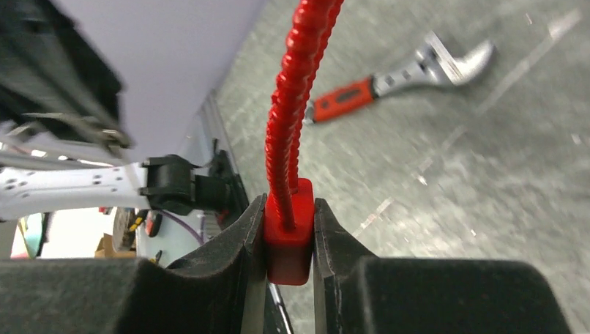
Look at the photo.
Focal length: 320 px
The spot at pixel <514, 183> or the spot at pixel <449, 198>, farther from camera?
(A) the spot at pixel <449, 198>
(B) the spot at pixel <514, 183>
(A)
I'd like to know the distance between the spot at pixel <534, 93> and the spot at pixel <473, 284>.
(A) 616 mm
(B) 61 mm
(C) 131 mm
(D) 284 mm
(D)
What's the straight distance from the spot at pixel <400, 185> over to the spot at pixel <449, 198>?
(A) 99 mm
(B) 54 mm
(B)
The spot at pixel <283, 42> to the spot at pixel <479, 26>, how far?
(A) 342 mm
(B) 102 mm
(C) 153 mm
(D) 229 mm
(A)
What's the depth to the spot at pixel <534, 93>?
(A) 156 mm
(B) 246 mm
(B)
